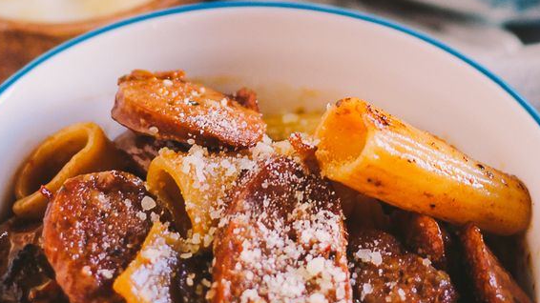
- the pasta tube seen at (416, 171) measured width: 1.7 centimeters
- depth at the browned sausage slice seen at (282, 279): 36.8 centimeters
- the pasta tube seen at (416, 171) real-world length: 5.0 centimeters
